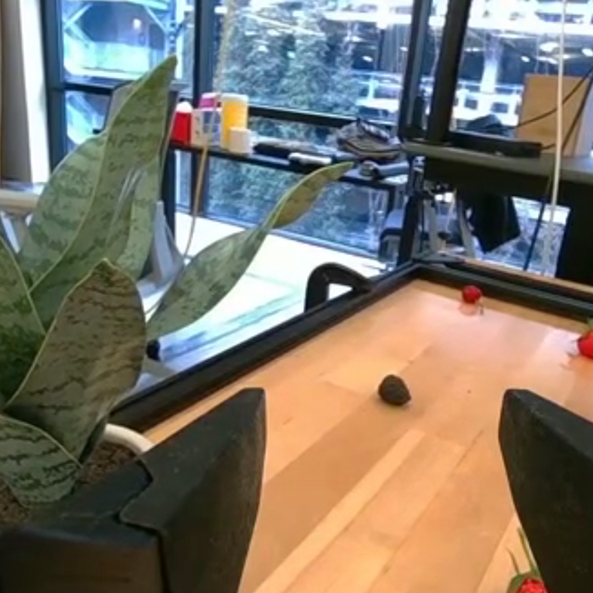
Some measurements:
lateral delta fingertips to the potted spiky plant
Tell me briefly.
Probably 10.7 centimetres to the left.
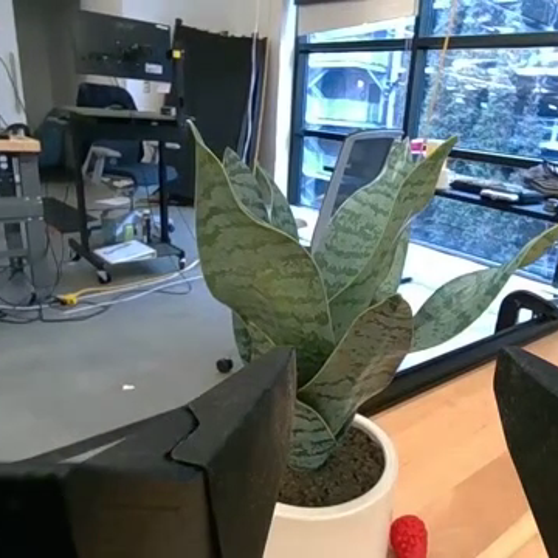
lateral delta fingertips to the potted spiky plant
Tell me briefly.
Probably 2.6 centimetres to the left.
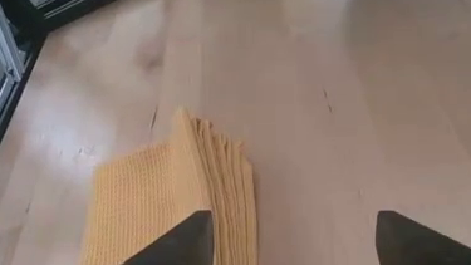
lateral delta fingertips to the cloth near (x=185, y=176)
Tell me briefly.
Probably 6.3 centimetres to the left.
